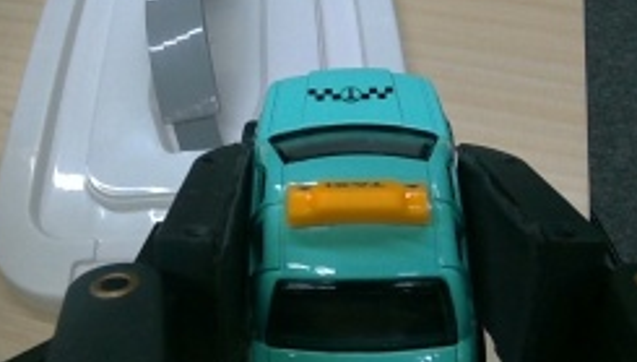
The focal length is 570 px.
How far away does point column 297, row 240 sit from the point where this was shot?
8.4 centimeters
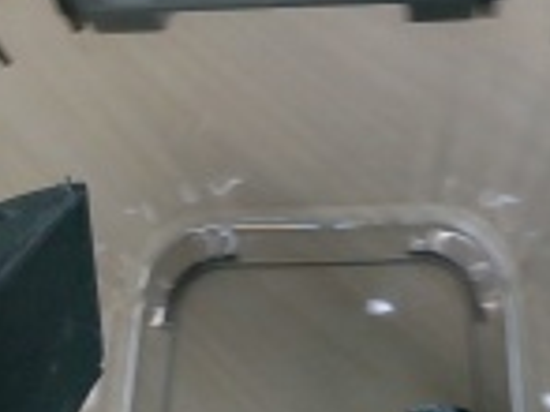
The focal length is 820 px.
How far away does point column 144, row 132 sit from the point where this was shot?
23.8 centimeters
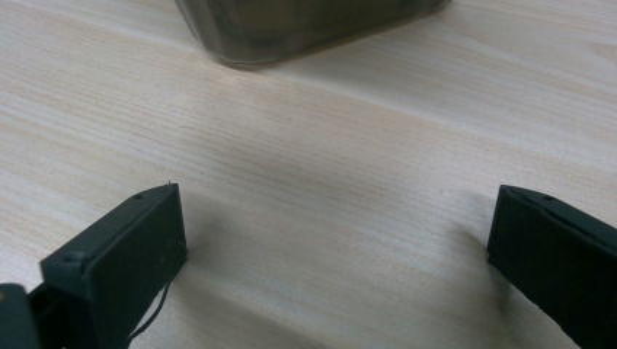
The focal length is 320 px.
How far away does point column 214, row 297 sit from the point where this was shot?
9.2 centimeters
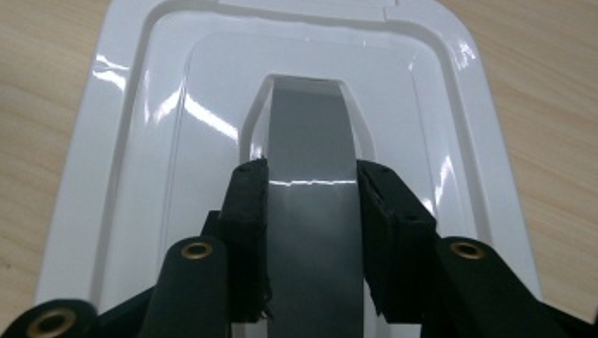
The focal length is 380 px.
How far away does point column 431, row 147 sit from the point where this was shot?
18.6 centimeters
